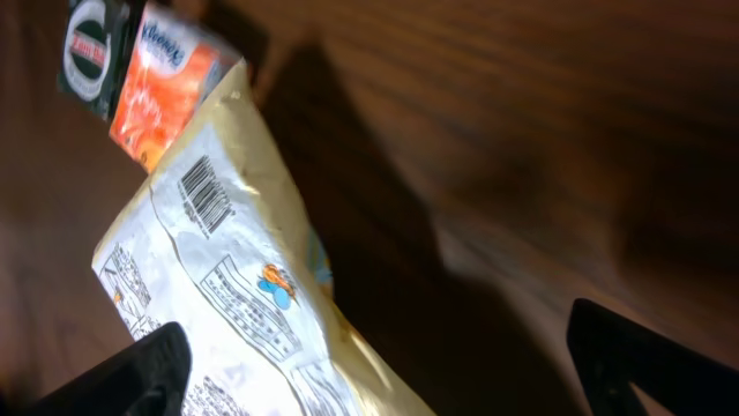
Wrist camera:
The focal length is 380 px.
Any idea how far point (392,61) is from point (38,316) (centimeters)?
39.0
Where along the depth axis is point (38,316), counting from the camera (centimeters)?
33.4
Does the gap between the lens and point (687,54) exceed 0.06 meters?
yes
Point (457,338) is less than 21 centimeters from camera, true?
yes
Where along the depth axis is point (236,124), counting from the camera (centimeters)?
13.2
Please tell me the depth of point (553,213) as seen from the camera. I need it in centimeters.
12.1
